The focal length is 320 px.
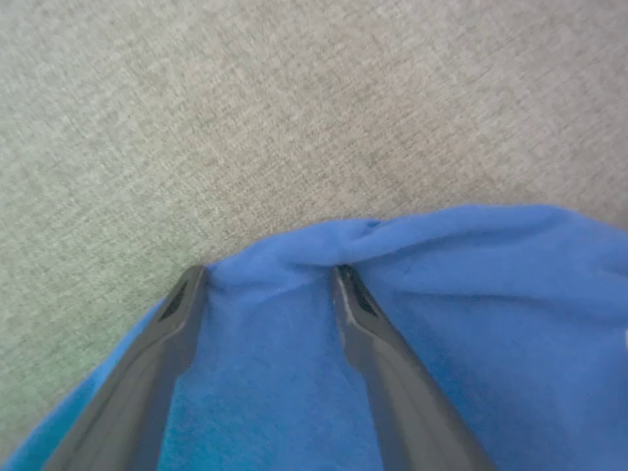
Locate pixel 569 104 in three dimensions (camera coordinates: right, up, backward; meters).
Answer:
(0.087, 0.045, -0.113)

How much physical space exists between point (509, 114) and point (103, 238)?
13.9 centimetres

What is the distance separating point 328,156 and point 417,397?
2.80 inches

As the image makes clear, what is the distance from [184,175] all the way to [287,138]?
35mm

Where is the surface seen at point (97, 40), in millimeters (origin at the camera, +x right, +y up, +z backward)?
(-71, 65, -96)

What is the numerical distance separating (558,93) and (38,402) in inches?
7.88

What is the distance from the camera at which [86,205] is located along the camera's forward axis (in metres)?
0.095

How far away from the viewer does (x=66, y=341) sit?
0.094 metres

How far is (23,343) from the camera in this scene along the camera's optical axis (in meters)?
0.092

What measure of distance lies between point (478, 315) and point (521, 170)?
0.050 meters

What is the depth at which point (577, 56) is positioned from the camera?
0.372ft

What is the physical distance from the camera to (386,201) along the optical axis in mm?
106

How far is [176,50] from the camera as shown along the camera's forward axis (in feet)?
0.324

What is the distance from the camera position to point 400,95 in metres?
0.107

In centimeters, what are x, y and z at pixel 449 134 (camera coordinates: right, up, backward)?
(4.4, 3.3, -10.9)

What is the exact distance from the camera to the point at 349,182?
10.5 cm

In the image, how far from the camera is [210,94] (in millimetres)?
100

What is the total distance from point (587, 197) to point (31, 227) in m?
0.183
